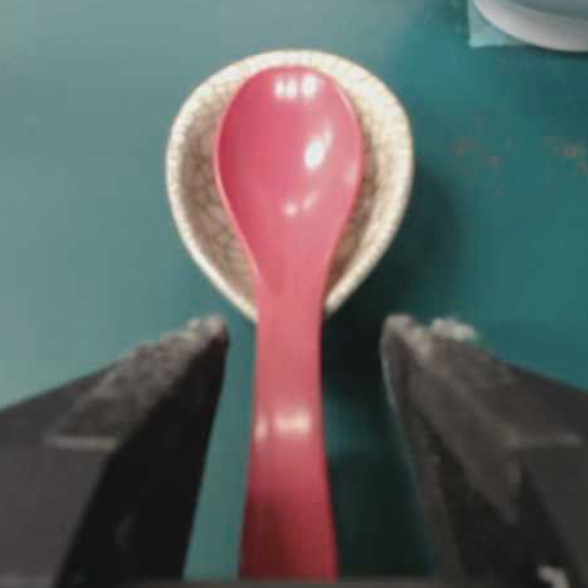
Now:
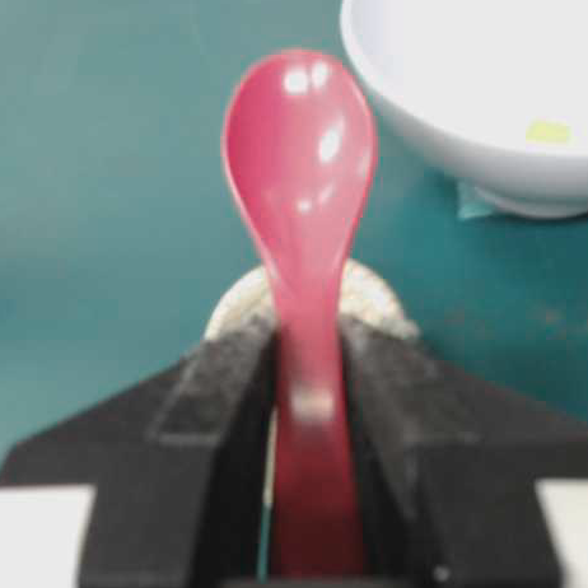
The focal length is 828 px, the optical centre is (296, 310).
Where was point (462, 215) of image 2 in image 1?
[473, 43]
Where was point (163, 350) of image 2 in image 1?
[126, 169]
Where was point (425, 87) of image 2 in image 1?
out of view
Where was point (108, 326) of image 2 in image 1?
[63, 141]
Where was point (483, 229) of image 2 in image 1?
[497, 58]
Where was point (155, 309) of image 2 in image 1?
[119, 126]
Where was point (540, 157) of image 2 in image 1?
out of view
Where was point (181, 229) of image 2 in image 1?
[151, 45]
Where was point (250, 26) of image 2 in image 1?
out of view
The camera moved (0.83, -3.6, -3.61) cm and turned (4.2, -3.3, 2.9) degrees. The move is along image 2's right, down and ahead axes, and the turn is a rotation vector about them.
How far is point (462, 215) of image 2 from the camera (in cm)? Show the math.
In image 1: (473, 43)
Lens distortion: small
Without the rotation = (473, 43) rotated by (-4.2, 3.3, -2.9) degrees = (507, 96)
Shift in y = 96 - 215 = -119 px
Pixels from centre = 96 - 310 = -214 px
Depth = (focal length * move down - pixels from centre * move ahead) / shift = (828 * (-3.6) - (-214) * (-3.61)) / (-119) = (-2980.8 - 772.54) / (-119) = -3753.34 / (-119) = 31.5 cm
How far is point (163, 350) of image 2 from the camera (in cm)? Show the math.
In image 1: (126, 169)
Lens distortion: small
Without the rotation = (126, 169) rotated by (-4.2, 3.3, -2.9) degrees = (171, 239)
Shift in y = 239 - 350 = -111 px
Pixels from centre = 239 - 310 = -71 px
Depth = (focal length * move down - pixels from centre * move ahead) / shift = (828 * (-3.6) - (-71) * (-3.61)) / (-111) = (-2980.8 - 256.31) / (-111) = -3237.11 / (-111) = 29.2 cm
